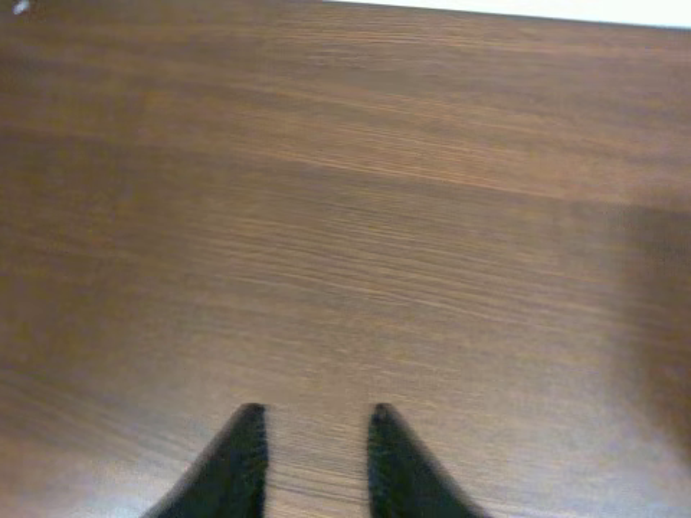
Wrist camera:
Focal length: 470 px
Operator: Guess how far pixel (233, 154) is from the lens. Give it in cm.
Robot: It's roughly 40.8 cm from the lens.
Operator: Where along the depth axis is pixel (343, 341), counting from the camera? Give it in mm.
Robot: I'd say 385 mm.
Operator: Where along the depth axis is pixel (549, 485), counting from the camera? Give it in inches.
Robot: 14.3 in.
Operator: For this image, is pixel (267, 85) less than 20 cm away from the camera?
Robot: no
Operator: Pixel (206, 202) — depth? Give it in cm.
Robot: It's roughly 40.6 cm from the lens.
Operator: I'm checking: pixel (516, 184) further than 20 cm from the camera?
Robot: yes
